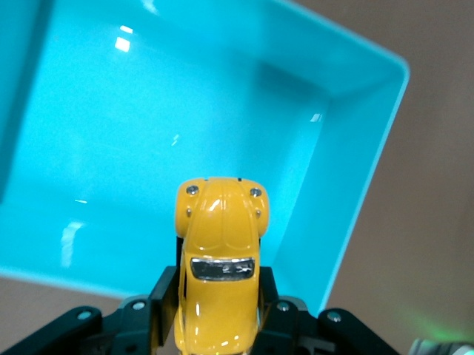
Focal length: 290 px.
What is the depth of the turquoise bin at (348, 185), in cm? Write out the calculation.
Actual span ~ 32.2 cm
Edges: (19, 130), (375, 165)
Apparent span = sqrt((375 - 19)**2 + (165 - 130)**2) = 358 px
Distance = focal length * actual span / apparent span = 290 * 32.2 / 358 = 26.1 cm
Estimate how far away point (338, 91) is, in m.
0.310
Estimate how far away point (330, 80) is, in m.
0.295
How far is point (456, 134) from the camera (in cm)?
36.8
